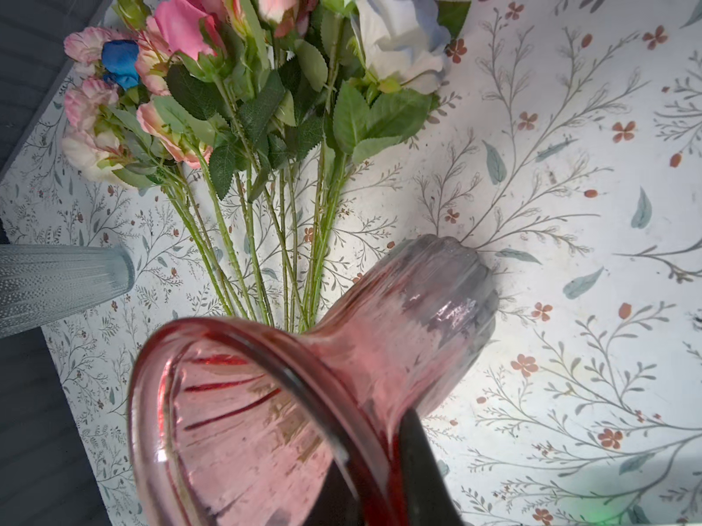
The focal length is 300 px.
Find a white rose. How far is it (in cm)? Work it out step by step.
Position in the image: (404, 37)
Endpoints: (362, 46), (444, 46)
Span in pixels = 444 - 362 = 82 px
True span: about 5.8 cm
Depth = focal length * true span / span in pixels = 300 * 5.8 / 82 = 21.2 cm
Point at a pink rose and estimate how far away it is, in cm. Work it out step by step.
Position in the image: (93, 94)
Endpoints: (69, 121), (105, 82)
Span in pixels = sqrt((105 - 69)^2 + (121 - 82)^2) = 53 px
True span: about 5.8 cm
Depth = focal length * true span / span in pixels = 300 * 5.8 / 53 = 32.8 cm
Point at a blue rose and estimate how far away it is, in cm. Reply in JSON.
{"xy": [119, 53], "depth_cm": 31.5}
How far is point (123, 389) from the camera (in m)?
0.510
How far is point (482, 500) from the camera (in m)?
0.279
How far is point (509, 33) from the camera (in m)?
0.224
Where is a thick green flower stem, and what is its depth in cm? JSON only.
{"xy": [237, 270], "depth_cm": 35.4}
